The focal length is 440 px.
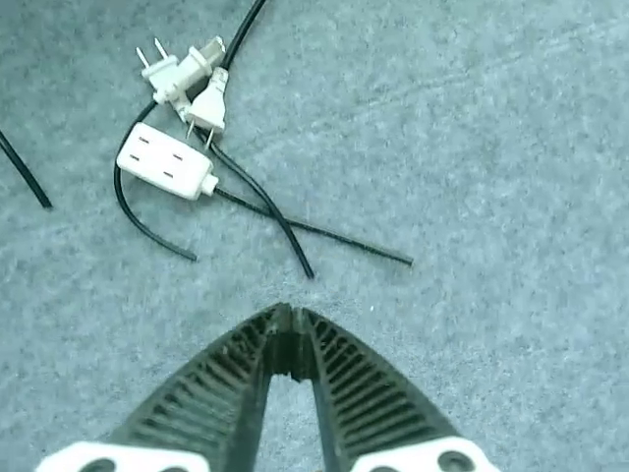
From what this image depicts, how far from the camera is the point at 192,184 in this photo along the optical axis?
0.26 meters

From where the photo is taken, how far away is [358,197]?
0.28m

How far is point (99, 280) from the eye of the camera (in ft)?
0.91

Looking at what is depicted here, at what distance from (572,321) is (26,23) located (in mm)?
396

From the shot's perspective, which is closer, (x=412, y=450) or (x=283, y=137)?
(x=412, y=450)

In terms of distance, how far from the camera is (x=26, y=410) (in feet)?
0.89

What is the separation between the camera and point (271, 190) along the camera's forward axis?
0.28 metres

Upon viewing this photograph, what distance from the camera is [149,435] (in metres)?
0.08

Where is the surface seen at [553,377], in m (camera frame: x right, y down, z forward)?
(0.143, 0.088, 0.279)

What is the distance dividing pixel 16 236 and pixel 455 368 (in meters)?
0.28

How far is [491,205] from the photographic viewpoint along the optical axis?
0.28m

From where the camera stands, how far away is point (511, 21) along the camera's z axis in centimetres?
29.0

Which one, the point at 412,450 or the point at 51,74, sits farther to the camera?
the point at 51,74

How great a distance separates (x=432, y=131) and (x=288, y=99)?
9.5 cm

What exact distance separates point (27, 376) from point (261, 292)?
6.00 inches

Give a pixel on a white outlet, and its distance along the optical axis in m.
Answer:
(165,163), 0.262 m

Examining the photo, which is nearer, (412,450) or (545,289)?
(412,450)

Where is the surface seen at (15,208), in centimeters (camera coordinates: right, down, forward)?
(-19.3, -1.7, 27.7)
